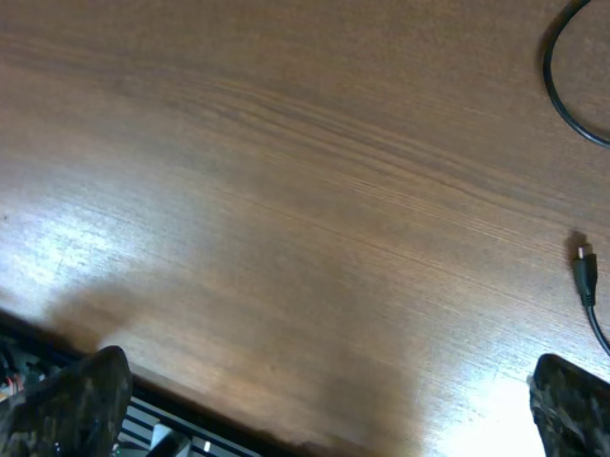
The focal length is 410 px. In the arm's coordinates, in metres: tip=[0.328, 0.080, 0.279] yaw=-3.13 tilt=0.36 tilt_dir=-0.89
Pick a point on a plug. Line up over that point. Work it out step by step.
Plug: pixel (583, 265)
Spot straight below the gripper: (409, 218)
Gap right in the picture ≈ 0.146 m
Gap up in the picture ≈ -0.033 m
Picture right, in the arm's axes = (cos(yaw), sin(yaw)) = (cos(-3.13), sin(-3.13)) = (-1.000, -0.012)
Picture up, in the arm's axes = (-sin(yaw), cos(yaw)) = (0.012, -1.000)
Move = gap right × picture right + gap up × picture up = 0.146 × (-1.000, -0.012) + (-0.033) × (0.012, -1.000) = (-0.146, 0.031) m
Goal = tip + move = (0.328, 0.080) + (-0.146, 0.031) = (0.182, 0.111) m
Length of the move = √((-0.146)² + 0.031²) = 0.149 m
Lined up before the move (within 0.02 m)? 0.149 ≥ 0.02, so no
